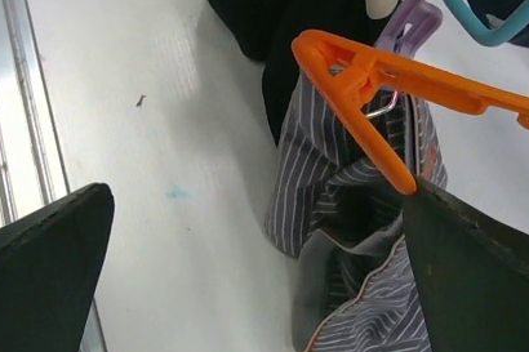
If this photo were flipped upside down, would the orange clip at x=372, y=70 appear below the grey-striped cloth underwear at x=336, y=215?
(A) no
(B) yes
B

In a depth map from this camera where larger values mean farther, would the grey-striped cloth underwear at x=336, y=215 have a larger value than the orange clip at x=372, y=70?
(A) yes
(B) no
A

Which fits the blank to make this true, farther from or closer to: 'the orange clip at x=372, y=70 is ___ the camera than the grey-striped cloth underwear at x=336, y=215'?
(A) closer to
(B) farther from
A

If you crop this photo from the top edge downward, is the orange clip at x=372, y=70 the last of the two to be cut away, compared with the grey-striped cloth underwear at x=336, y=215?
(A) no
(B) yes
A

